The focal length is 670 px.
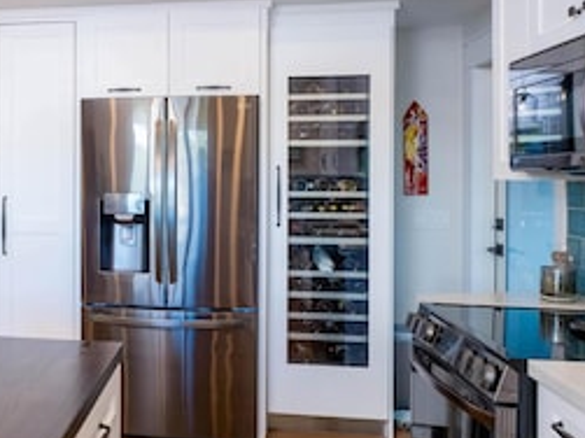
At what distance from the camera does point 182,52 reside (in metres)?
3.42

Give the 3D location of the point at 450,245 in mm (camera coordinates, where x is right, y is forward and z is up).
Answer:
(909, 4533, -154)

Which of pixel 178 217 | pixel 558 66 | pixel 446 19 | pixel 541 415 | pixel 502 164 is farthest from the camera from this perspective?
pixel 446 19

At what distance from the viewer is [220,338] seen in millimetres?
3472

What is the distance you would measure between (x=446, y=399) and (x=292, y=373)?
1.57 meters

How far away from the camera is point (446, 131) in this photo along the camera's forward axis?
4.47 m

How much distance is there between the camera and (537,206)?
143 inches

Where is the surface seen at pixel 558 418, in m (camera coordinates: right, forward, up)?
(0.58, 1.79, -0.45)

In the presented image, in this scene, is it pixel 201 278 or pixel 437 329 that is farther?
pixel 201 278

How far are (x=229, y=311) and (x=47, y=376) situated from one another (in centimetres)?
198

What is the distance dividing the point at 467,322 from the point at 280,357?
1.59 meters

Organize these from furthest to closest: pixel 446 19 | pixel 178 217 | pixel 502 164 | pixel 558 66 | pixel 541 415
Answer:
1. pixel 446 19
2. pixel 178 217
3. pixel 502 164
4. pixel 558 66
5. pixel 541 415

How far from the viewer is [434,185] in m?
4.50

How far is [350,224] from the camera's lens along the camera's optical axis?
3.74 meters

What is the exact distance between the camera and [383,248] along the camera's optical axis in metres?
3.75

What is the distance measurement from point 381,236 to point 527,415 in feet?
6.20

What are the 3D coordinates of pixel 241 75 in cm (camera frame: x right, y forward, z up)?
(-27, 345, 74)

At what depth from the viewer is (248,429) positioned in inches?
139

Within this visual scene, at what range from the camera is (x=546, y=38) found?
8.13 feet

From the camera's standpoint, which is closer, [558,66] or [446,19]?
[558,66]

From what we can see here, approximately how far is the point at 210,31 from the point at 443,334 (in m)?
1.92

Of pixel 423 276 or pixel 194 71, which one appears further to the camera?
pixel 423 276

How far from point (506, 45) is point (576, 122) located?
2.36 ft
